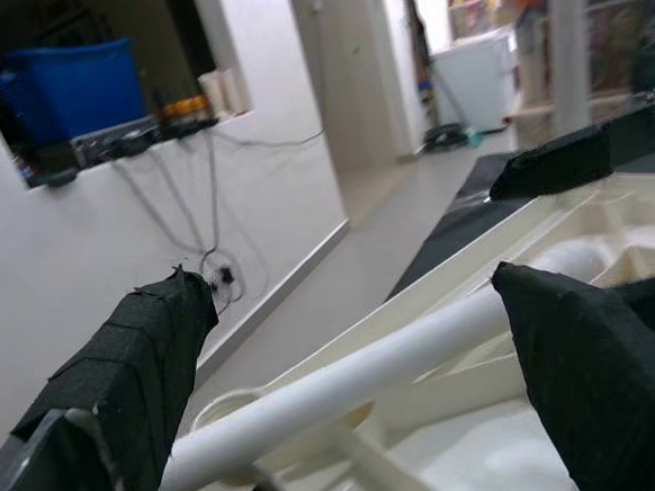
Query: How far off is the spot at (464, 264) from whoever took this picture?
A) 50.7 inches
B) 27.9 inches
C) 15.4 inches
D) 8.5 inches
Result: C) 15.4 inches
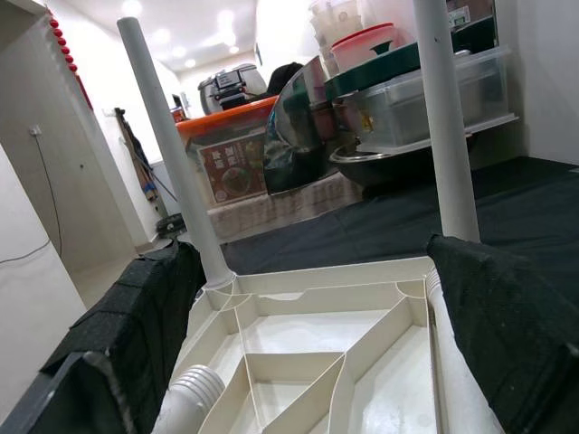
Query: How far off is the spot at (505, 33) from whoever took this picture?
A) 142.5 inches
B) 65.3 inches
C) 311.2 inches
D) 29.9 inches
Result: D) 29.9 inches
